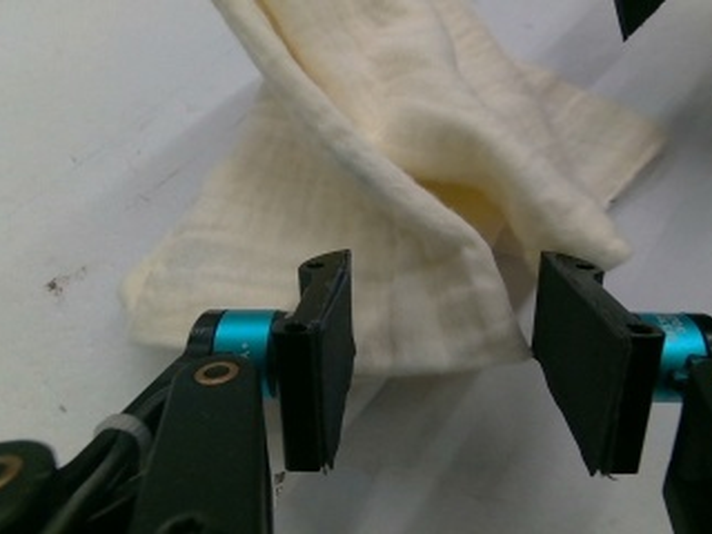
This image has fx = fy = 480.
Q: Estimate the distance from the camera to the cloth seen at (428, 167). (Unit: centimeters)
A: In this image, the depth of the cloth seen at (428, 167) is roughly 14.2cm.
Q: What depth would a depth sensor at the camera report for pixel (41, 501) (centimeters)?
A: Along the camera's viewing axis, pixel (41, 501) is 5.4cm out.
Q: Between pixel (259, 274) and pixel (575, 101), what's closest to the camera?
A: Comparing pixel (259, 274) and pixel (575, 101), the smaller distance from the camera belongs to pixel (259, 274).
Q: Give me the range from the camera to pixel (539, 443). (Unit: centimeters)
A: Measured from the camera, pixel (539, 443) is 13.0cm away.
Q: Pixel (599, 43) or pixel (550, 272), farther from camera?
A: Between pixel (599, 43) and pixel (550, 272), the greater distance from the camera belongs to pixel (599, 43).
